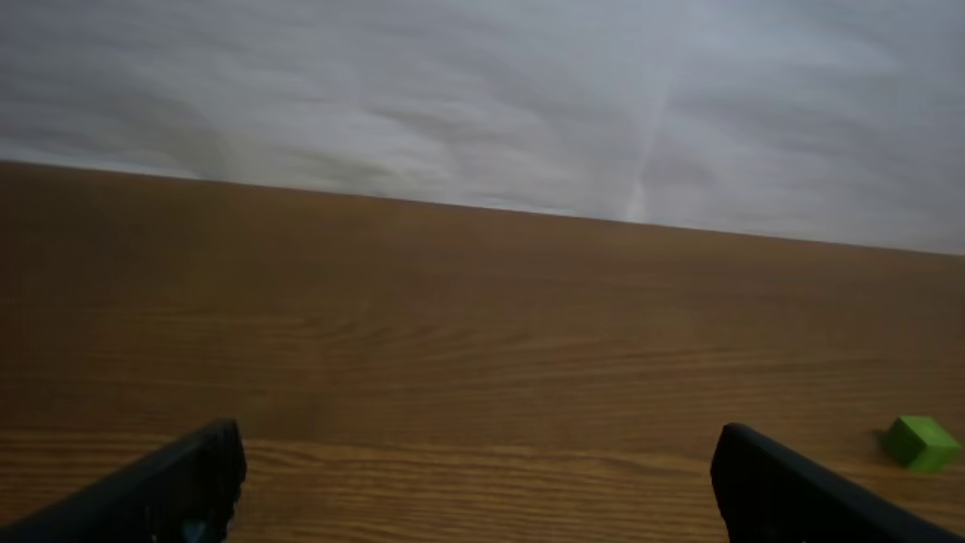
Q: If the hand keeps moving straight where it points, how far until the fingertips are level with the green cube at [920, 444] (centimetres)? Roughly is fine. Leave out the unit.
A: 20
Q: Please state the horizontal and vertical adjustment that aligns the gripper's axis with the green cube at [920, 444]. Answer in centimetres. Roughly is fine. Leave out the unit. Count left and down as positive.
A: -30, 18
